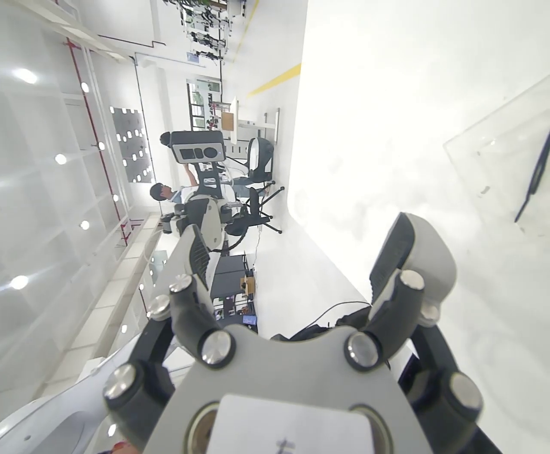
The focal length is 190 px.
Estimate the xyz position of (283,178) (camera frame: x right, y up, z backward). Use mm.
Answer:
(-105, 461, -2635)

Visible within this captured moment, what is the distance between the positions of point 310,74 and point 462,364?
55.9 centimetres

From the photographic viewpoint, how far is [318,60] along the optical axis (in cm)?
41.7

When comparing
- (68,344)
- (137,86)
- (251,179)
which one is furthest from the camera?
(137,86)

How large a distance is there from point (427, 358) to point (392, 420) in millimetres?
35

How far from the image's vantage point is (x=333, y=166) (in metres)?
0.38

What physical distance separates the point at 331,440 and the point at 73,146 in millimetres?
7016

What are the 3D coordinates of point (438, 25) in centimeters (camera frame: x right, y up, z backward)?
(15.1, 19.1, -19.6)

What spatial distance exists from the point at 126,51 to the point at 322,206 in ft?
24.10

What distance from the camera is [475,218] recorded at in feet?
0.57

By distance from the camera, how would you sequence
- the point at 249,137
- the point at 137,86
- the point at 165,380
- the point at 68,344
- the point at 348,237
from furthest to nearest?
the point at 137,86
the point at 68,344
the point at 249,137
the point at 348,237
the point at 165,380

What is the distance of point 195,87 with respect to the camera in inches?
205.44

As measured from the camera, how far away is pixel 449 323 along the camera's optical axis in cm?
19.8

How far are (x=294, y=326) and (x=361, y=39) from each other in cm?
266.1

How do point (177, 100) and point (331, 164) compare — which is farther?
point (177, 100)

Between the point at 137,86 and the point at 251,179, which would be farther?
the point at 137,86

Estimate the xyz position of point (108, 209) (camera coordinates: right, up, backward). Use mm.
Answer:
(-5221, 81, -5486)

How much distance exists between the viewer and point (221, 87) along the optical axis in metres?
5.45

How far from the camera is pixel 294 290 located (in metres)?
2.35

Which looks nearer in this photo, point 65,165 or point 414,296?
point 414,296

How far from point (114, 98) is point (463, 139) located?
7.63 meters

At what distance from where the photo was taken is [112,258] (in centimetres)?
538.9

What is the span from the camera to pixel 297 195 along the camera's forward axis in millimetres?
551
